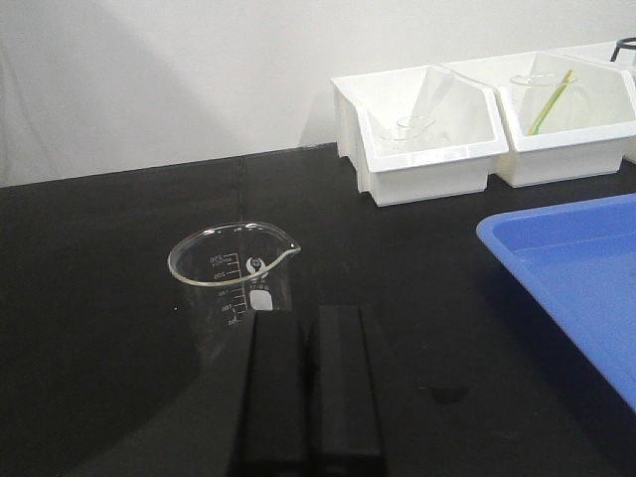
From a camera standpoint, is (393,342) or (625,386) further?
(393,342)

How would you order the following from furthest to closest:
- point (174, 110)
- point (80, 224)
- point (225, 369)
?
point (174, 110) → point (80, 224) → point (225, 369)

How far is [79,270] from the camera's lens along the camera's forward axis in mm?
508

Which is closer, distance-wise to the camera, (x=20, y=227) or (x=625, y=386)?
(x=625, y=386)

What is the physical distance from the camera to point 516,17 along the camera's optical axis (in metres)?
0.75

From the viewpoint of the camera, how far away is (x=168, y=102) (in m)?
0.74

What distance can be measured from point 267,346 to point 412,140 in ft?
1.93

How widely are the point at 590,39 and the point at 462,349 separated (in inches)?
26.18

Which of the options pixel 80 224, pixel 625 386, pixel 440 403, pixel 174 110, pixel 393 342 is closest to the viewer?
pixel 625 386

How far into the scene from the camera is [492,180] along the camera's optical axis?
593mm

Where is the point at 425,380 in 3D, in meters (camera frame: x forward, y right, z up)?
(0.327, 0.079, -0.106)

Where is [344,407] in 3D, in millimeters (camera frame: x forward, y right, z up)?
(78, 6, -30)

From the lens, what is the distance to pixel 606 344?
335mm

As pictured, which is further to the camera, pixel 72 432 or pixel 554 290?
pixel 554 290

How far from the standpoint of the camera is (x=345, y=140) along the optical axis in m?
0.69

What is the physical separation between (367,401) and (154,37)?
720 millimetres

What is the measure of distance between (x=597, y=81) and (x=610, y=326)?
0.36 m

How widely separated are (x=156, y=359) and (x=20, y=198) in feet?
1.57

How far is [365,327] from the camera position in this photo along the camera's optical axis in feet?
0.33

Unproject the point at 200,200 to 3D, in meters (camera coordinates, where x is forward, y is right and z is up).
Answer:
(0.642, -0.140, 0.027)

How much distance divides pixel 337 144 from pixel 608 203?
37.0cm

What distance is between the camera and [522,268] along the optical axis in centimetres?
37.2

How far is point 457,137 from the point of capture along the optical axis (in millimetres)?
602
